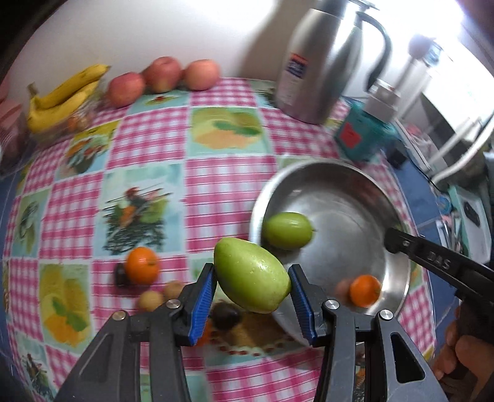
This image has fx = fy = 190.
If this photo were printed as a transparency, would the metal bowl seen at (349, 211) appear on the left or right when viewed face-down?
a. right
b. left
b

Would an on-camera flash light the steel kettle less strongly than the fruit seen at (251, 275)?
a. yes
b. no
a

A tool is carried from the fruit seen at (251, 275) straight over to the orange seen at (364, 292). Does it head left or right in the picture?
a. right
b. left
a

